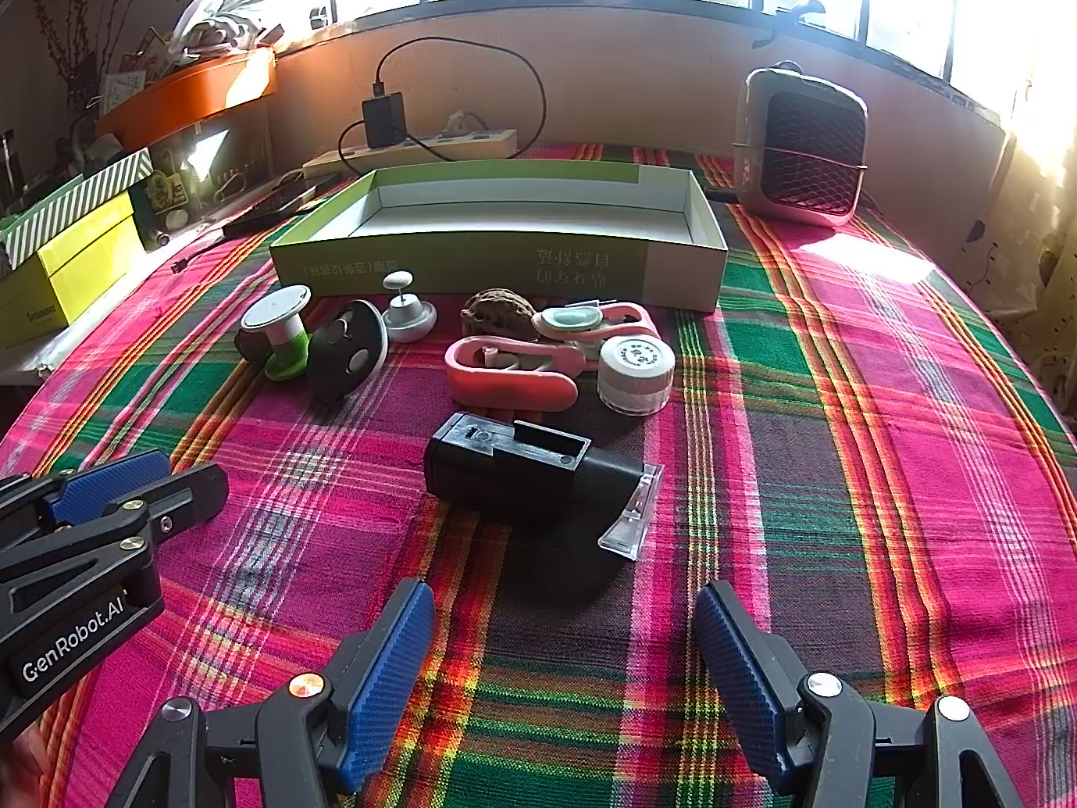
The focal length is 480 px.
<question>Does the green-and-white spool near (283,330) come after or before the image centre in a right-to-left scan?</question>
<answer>after</answer>
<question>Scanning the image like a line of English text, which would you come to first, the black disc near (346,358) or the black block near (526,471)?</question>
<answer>the black disc</answer>
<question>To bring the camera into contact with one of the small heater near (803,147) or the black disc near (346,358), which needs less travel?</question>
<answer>the black disc</answer>
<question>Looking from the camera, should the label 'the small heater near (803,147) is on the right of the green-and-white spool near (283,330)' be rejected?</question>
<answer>no</answer>
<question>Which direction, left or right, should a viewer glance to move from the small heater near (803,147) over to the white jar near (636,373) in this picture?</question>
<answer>left</answer>
